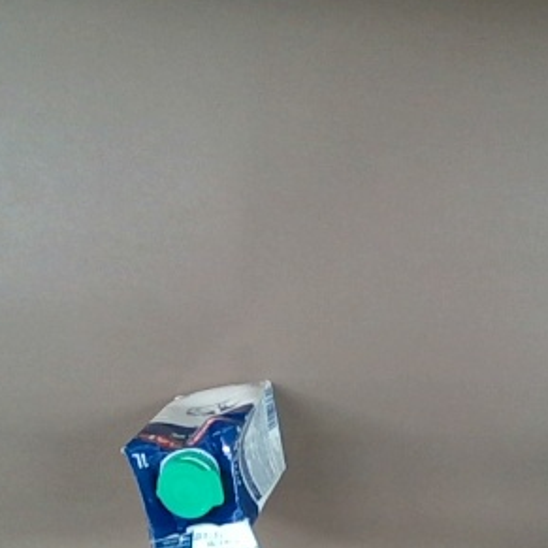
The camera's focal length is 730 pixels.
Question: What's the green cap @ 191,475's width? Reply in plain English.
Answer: The green cap @ 191,475 is approximately 3.3 cm in width.

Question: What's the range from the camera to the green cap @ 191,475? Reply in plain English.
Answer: From the lens, the green cap @ 191,475 is about 34.9 cm away.

